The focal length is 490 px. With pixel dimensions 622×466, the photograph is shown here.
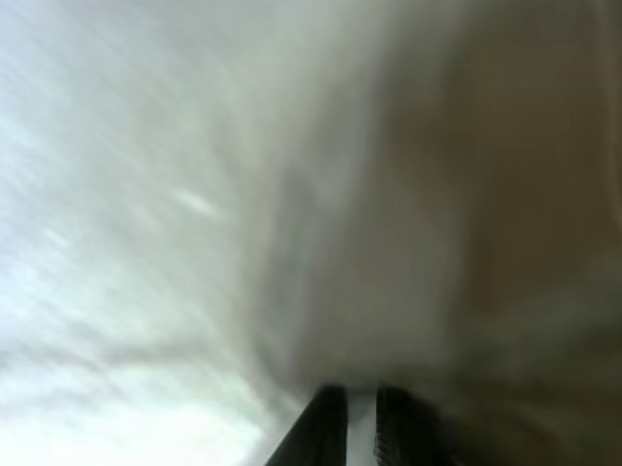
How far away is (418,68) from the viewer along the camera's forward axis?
0.074 m

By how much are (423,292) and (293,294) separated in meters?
0.028

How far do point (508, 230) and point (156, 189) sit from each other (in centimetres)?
7.4

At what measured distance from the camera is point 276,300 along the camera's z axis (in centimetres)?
10.3

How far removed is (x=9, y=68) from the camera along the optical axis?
0.120 m

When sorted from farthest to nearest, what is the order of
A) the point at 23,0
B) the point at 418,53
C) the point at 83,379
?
the point at 83,379 → the point at 23,0 → the point at 418,53

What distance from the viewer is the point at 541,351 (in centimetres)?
7.7

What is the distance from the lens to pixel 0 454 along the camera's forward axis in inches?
7.46

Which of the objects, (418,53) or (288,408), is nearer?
(418,53)

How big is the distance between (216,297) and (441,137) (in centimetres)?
6.2

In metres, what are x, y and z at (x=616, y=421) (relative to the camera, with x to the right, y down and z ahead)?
(0.050, 0.031, 0.075)

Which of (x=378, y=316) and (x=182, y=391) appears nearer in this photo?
(x=378, y=316)

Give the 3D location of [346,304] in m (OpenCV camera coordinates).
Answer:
(0.007, 0.014, 0.094)

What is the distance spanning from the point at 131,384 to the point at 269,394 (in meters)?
0.047

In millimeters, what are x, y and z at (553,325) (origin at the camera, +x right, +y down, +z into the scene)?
(39, 15, 74)

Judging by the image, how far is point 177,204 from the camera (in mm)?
108

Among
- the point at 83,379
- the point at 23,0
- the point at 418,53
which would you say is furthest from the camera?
the point at 83,379

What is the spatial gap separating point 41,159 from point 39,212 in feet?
0.049

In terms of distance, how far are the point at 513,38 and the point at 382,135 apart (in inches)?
0.97

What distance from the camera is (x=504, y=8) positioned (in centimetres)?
6.5

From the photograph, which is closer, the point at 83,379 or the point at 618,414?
the point at 618,414

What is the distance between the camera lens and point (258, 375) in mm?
113

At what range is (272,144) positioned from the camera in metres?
0.091
